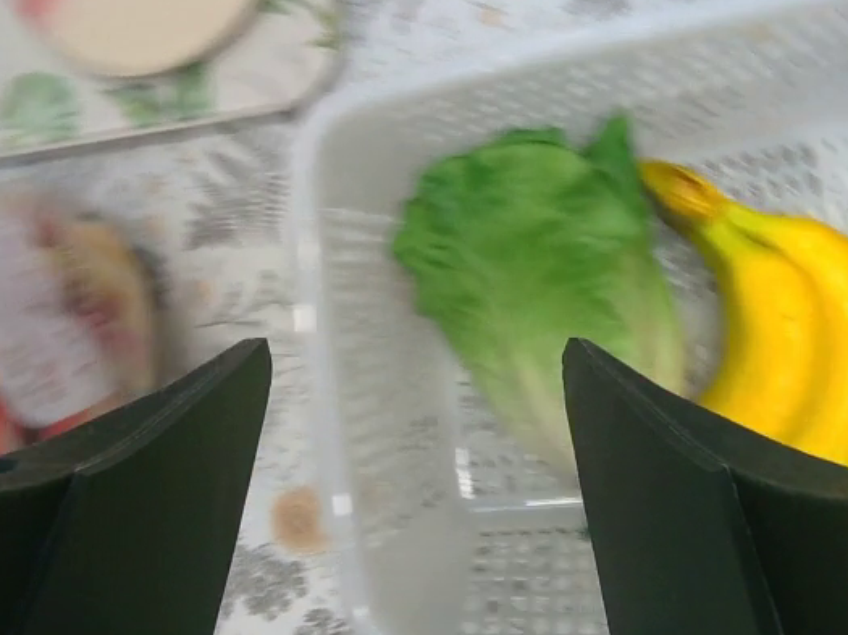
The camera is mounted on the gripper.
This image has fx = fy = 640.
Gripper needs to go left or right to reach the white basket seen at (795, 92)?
right
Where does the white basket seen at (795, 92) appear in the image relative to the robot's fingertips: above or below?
above
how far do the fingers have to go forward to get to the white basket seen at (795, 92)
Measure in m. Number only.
0.179
